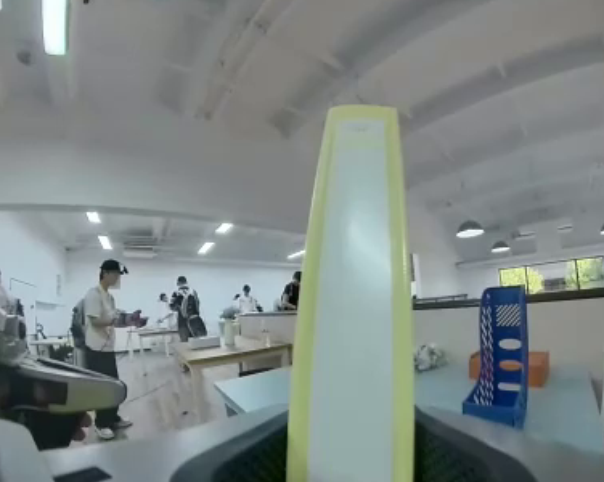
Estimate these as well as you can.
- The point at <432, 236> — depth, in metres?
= 5.661
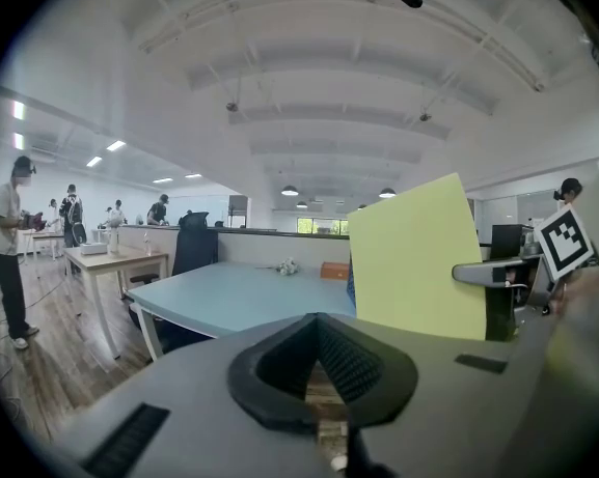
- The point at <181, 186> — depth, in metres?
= 5.023
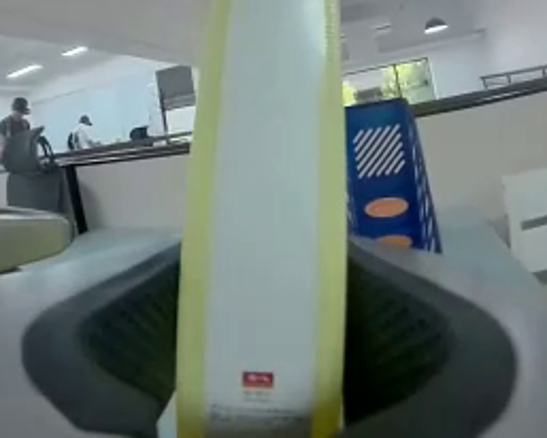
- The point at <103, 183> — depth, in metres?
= 1.071
